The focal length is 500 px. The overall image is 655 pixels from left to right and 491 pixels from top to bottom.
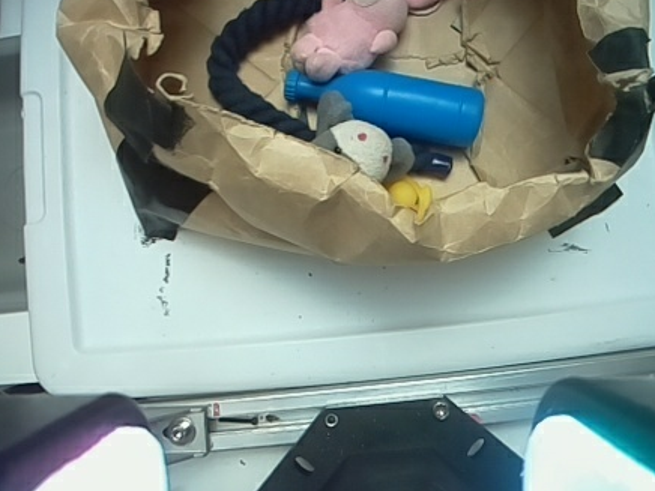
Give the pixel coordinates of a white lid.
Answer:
[367,308]

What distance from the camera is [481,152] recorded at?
285 mm

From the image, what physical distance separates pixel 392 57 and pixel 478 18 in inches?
2.22

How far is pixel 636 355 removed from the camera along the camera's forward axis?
0.930 ft

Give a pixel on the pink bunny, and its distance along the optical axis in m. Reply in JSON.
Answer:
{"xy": [358, 17], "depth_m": 0.273}

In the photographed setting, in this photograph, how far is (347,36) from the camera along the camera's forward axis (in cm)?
27.0

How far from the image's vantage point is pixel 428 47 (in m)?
0.292

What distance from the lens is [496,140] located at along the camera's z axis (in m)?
0.284

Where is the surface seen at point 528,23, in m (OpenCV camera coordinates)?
(0.116, -0.128, 0.280)

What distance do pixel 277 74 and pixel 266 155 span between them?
0.122 meters

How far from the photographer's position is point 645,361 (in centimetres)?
28.2

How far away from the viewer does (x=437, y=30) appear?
0.293 metres

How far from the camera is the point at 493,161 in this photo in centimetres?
28.3

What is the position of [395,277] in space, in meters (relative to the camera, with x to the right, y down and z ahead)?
(0.040, 0.018, 0.289)
